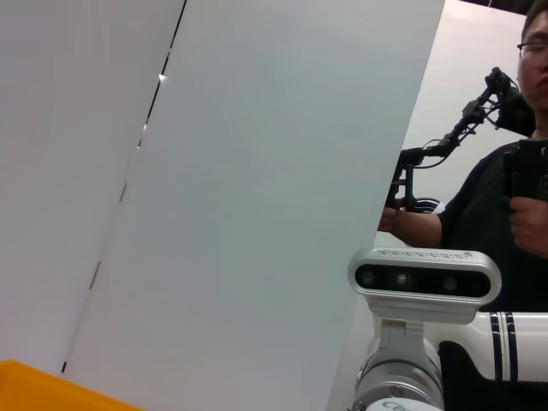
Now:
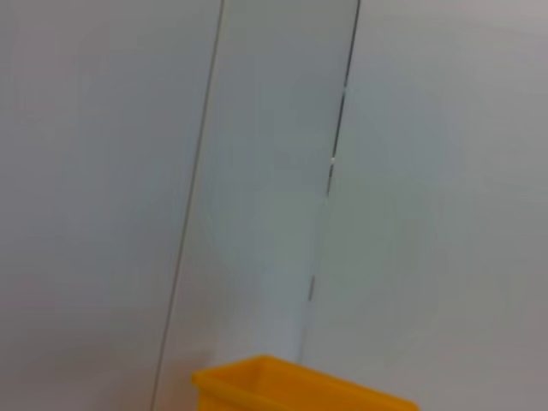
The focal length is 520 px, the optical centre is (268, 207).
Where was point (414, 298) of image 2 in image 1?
[204, 294]
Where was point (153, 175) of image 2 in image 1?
out of view
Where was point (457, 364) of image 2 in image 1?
[235, 364]
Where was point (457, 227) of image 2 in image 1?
[257, 226]
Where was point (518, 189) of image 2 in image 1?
[318, 197]
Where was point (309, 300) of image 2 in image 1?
[89, 287]
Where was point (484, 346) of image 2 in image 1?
[263, 347]
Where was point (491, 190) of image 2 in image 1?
[293, 194]
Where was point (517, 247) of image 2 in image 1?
[308, 253]
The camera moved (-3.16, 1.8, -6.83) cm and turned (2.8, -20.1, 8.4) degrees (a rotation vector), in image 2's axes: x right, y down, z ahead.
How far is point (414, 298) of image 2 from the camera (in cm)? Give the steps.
Match in image 1: (204, 294)
Lens distortion: small
Without the rotation = (204, 294) rotated by (-2.8, 20.1, -8.4) degrees = (405, 318)
Shift in y = 318 - 298 = 20 px
Pixels from centre = 318 - 207 = 111 px
Depth = (focal length · move down - pixels from centre · move ahead) / shift = (520 · 1.8 - 111 · (-6.83)) / 20 = (936 - (-758.13)) / 20 = 1694.13 / 20 = 84.7 cm
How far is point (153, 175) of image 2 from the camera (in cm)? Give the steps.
Match in image 1: out of view, so can't triangulate
Estimated depth ≈ 49.4 cm
